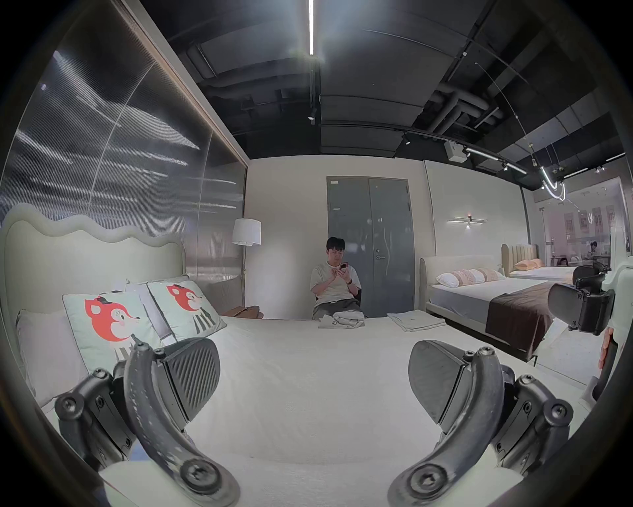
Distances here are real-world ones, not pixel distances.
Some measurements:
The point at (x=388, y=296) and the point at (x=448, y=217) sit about 184.1 centimeters from each other.
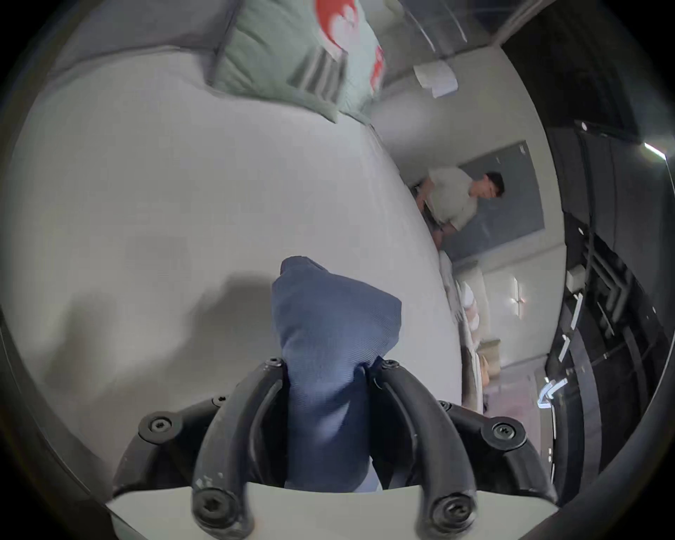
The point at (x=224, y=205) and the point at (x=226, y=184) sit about 3.0 centimeters from each other.
